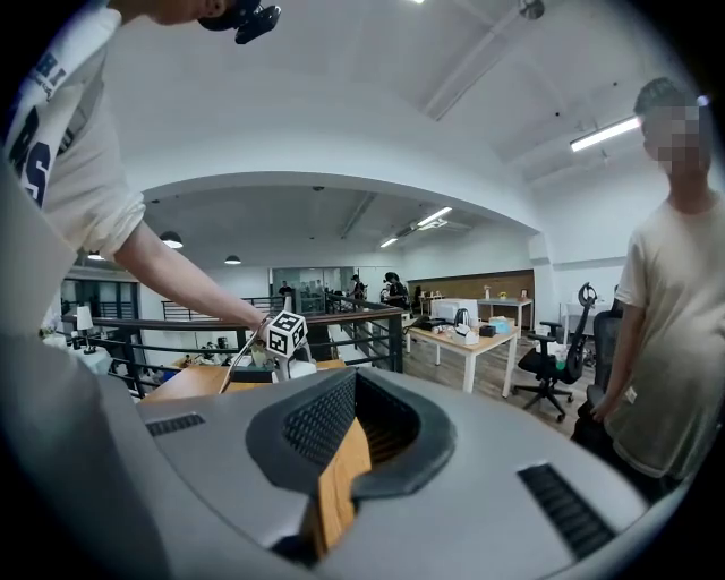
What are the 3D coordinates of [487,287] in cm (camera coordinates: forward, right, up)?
(390.0, 339.4, -2.6)

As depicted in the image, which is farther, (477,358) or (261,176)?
(477,358)

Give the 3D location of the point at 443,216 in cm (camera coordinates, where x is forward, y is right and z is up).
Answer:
(422.6, 231.6, 189.4)

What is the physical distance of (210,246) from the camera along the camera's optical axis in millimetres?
4692

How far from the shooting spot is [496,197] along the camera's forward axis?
6.309 feet

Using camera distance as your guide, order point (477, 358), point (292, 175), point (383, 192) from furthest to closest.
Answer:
point (477, 358), point (383, 192), point (292, 175)

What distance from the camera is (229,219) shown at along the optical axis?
13.335ft

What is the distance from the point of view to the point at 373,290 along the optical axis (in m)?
6.234

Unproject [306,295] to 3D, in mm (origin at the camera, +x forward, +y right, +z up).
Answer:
(5689, -1776, -303)

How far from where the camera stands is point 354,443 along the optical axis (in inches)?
15.61

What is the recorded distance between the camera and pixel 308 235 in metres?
5.640

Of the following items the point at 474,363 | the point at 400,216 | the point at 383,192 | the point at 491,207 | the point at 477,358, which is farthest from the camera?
the point at 400,216

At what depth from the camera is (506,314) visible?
3.434 meters

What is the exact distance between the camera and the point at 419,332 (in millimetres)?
1612

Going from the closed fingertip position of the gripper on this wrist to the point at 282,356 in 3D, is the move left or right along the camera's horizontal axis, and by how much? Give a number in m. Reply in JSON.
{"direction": "left", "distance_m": 0.177}

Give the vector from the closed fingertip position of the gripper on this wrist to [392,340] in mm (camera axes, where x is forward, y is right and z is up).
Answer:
(1483, 332, -468)

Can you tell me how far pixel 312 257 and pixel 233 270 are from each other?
272.6cm

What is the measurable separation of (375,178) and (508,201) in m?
2.304

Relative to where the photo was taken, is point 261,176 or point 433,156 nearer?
point 261,176

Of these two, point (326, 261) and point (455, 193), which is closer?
point (455, 193)

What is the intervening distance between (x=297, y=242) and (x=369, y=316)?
5005 mm

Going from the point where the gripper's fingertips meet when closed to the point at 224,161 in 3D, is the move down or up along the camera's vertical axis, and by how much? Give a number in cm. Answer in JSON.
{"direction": "up", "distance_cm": 110.4}

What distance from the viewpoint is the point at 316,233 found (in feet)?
18.741

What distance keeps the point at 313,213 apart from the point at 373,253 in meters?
2.557

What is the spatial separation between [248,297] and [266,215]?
2742 millimetres

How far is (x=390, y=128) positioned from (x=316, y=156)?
0.990 m

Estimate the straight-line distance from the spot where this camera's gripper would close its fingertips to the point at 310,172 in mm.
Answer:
1545
